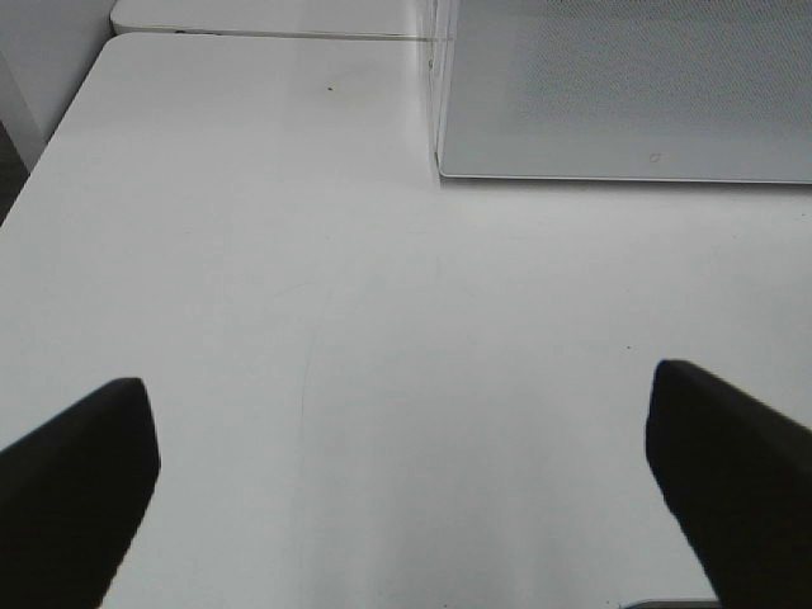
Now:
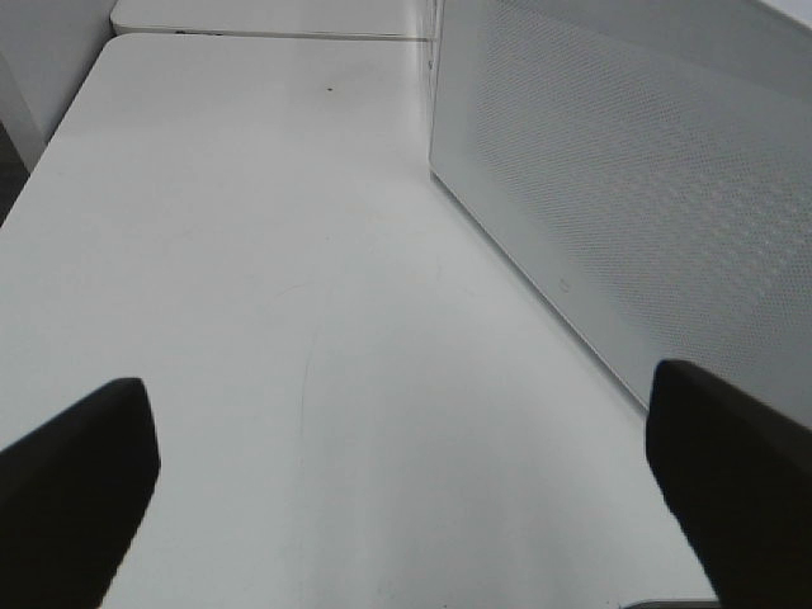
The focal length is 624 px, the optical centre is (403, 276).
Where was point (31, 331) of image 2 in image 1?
[31, 331]
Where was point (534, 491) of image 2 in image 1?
[536, 491]
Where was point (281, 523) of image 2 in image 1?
[282, 523]
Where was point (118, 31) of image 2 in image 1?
[118, 30]
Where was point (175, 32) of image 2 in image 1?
[175, 31]
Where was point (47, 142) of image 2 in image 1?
[47, 142]
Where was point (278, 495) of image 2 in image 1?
[279, 495]
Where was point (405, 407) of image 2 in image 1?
[406, 408]
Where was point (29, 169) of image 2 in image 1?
[29, 168]
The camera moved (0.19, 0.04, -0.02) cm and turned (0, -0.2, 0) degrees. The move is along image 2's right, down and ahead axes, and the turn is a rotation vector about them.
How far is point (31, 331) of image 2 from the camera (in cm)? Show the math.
Match in image 1: (31, 331)
Lens distortion: small
With the camera's turn undone = (31, 331) rotated by (0, 0.2, 0) degrees = (34, 331)
Shift in x = 34 − 31 = 3 px, too small to triangulate
Estimated depth ≈ 42.8 cm
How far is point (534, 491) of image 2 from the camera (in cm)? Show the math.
Match in image 1: (536, 491)
Lens distortion: small
With the camera's turn undone = (536, 491) rotated by (0, 0.2, 0) degrees = (538, 491)
Shift in x = 538 − 534 = 4 px, too small to triangulate
Estimated depth ≈ 36.4 cm
